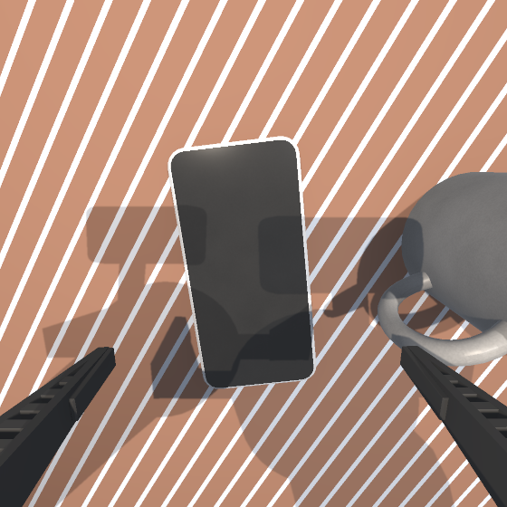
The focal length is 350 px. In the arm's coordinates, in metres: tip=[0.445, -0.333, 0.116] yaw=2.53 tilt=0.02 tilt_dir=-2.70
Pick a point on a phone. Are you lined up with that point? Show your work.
Phone: pixel (245, 260)
Going straight down, the gripper lands at: (255, 282)
Gap right in the picture ≈ -0.006 m
Gap up in the picture ≈ 0.014 m
Picture right, in the arm's axes = (cos(yaw), sin(yaw)) = (cos(2.53), sin(2.53)) = (-0.819, 0.574)
Picture up, in the arm's axes = (-sin(yaw), cos(yaw)) = (-0.574, -0.819)
Move = gap right × picture right + gap up × picture up = -0.006 × (-0.819, 0.574) + 0.014 × (-0.574, -0.819) = (-0.003, -0.015) m
Goal = tip + move = (0.445, -0.333) + (-0.003, -0.015) = (0.442, -0.348) m
Distance to move = √((-0.003)² + (-0.015)²) = 0.015 m
Lined up (within 0.02 m)? 0.015 < 0.02, so yes
